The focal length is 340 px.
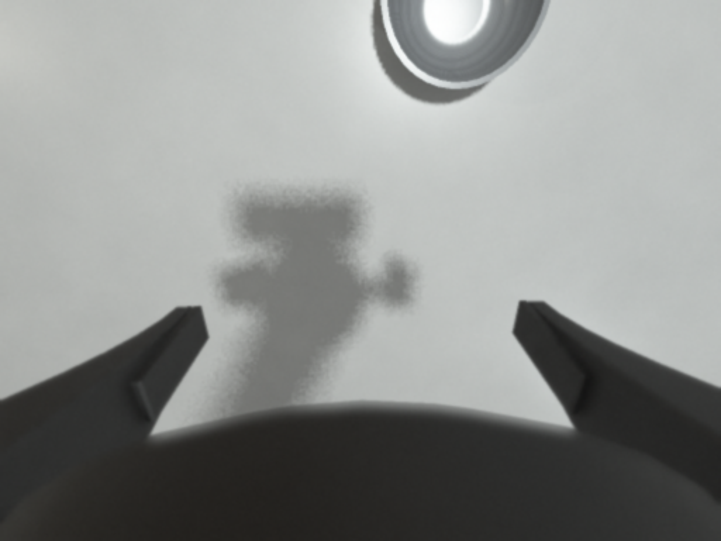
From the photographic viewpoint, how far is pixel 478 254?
25.3 cm

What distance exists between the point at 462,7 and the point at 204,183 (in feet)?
0.632

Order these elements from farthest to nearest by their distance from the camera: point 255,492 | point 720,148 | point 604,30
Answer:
point 720,148 → point 604,30 → point 255,492

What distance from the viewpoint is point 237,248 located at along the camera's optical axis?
0.257m

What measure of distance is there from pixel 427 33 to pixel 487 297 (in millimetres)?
185

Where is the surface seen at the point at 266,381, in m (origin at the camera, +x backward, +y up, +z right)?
(-0.310, -0.101, -0.086)

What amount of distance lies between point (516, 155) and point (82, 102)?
283 millimetres

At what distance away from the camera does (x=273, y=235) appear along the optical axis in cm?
25.2

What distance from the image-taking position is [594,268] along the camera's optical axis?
10.02 inches

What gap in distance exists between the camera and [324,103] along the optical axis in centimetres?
21.4

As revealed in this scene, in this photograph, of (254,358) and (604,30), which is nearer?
(604,30)

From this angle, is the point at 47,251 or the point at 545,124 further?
the point at 47,251

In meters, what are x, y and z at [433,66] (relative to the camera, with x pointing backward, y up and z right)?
(-0.194, 0.116, 0.041)

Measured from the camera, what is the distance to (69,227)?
0.833 feet

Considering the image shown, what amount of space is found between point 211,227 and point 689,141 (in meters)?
0.325

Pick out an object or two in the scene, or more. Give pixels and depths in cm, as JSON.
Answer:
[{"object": "bowl", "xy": [462, 37], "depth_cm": 19.4}]

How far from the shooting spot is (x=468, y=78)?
187 mm

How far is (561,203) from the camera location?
23.5 cm
